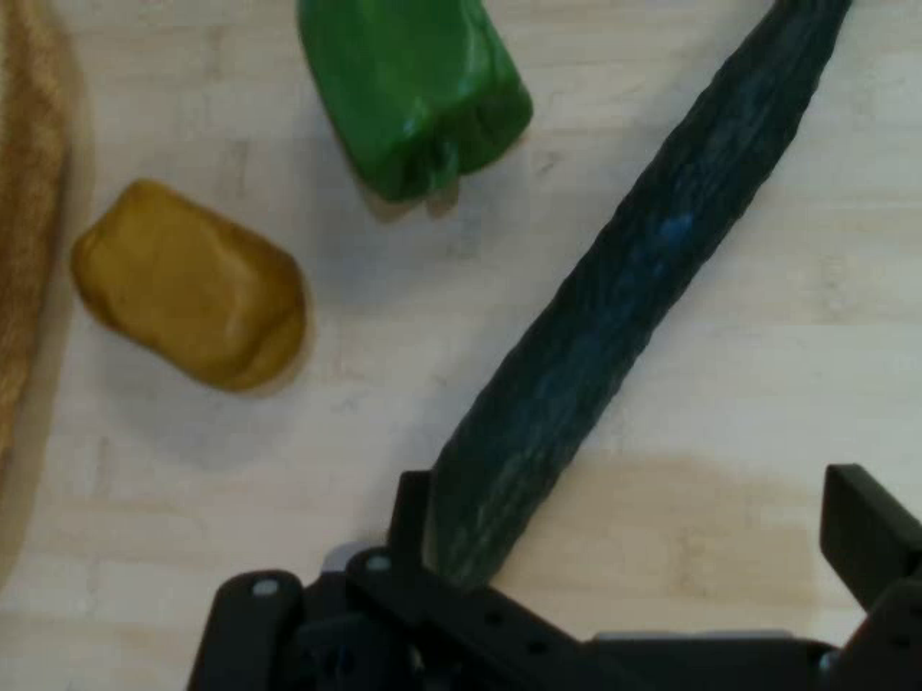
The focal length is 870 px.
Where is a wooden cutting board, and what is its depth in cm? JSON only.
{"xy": [806, 373], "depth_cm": 31.4}
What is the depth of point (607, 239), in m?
0.295
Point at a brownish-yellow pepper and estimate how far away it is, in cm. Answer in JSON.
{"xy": [193, 284], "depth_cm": 30.7}
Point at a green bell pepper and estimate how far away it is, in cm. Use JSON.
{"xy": [409, 85], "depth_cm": 28.1}
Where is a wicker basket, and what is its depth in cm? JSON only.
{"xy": [28, 218], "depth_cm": 35.6}
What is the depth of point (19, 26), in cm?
36.0
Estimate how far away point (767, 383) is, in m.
0.317
